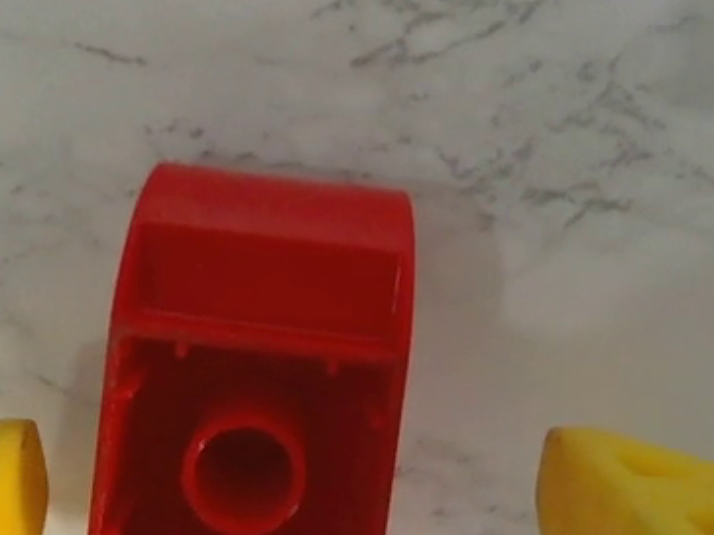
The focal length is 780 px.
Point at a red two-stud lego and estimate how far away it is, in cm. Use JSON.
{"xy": [252, 402], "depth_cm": 8.2}
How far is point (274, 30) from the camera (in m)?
0.102
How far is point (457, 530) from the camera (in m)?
0.104
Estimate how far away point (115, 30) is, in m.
0.103
